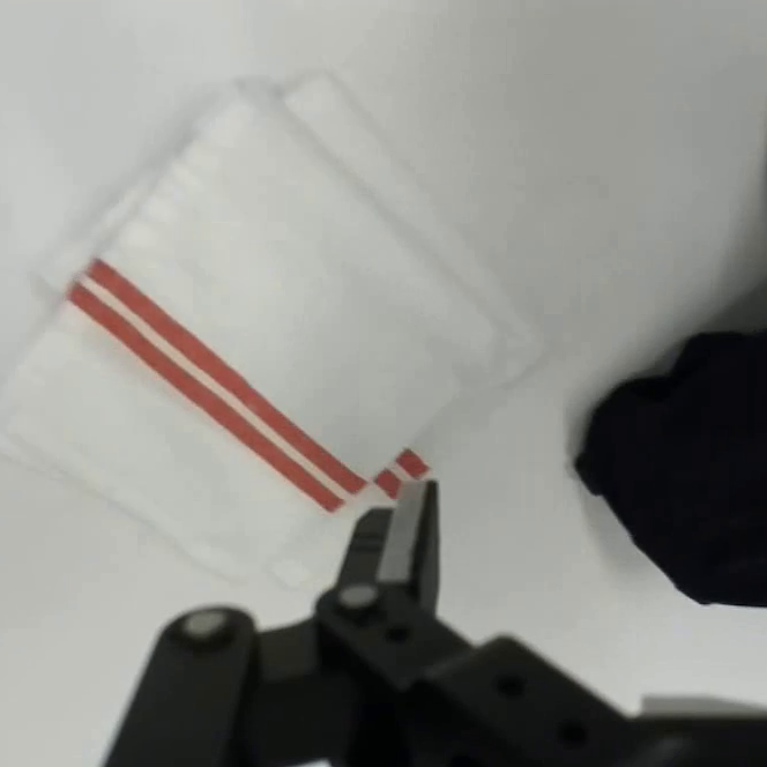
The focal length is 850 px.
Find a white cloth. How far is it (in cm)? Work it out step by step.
Position in the image: (283, 321)
Opposite edges: (103, 495), (421, 190)
Apparent size = √((421 − 103)² + (495 − 190)²) = 441 px
Actual size ≈ 18.8 cm
Distance from the camera = focal length × actual size / apparent size = 850 × 18.8 / 441 = 36.2 cm
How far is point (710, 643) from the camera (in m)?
0.439
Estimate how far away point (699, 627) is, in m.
0.433
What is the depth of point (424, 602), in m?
0.129
